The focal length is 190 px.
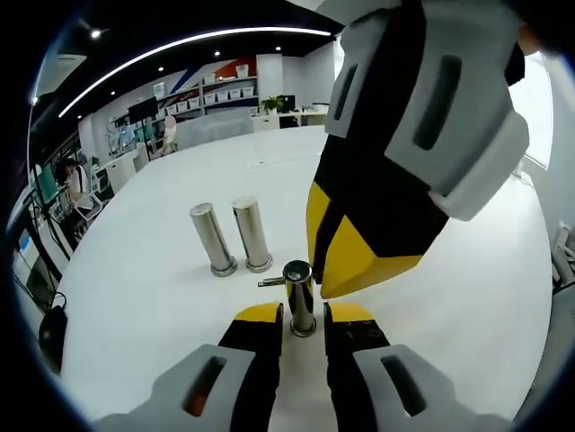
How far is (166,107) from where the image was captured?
10.922 feet

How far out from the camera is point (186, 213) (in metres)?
0.254

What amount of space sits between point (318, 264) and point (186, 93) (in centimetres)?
550.1

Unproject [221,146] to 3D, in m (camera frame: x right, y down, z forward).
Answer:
(-0.325, -0.303, 0.696)

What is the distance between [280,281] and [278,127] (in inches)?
114.96

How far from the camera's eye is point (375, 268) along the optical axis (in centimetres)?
6.4

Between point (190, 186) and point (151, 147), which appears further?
point (151, 147)

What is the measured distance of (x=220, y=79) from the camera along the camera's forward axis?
3590 mm

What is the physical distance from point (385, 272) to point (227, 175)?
37.6 centimetres

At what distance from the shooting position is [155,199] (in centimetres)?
31.4

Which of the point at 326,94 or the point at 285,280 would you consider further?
the point at 326,94

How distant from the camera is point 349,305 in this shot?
9.8 centimetres

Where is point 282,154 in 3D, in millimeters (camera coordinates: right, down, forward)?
(-47, -174, 483)

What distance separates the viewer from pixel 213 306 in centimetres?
13.1

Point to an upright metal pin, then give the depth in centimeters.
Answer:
(298, 276), 8.2 centimeters

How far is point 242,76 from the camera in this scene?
3.702 metres

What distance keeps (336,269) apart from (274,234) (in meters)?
0.133

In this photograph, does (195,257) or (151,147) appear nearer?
(195,257)

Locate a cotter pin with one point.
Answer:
(270, 282)
